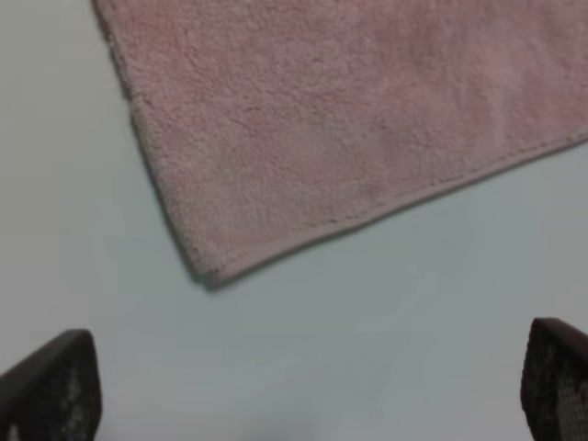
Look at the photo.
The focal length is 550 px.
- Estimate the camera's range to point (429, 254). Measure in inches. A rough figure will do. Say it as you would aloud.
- eleven inches
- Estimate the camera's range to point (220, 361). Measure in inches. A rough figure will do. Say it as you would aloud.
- ten inches
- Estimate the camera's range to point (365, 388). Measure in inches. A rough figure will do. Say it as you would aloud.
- eleven inches
